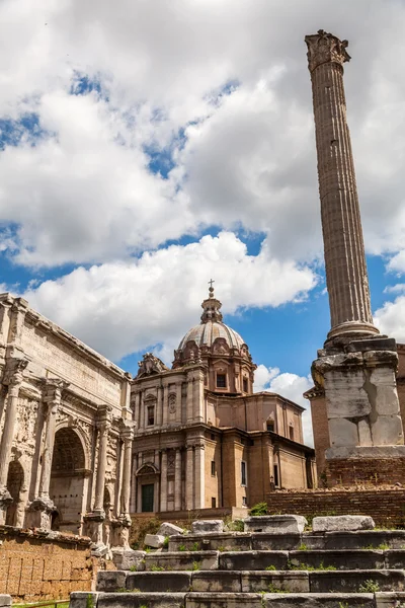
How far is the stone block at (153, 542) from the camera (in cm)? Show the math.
Edges: (143, 541), (165, 541)
Physical size ~ 39.7 cm
Size in pixels = 165 - 143 = 22 px
Focal length ~ 580 px
Distance from the camera = focal length * physical size / size in pixels = 580 * 39.7 / 22 = 1046.6 cm
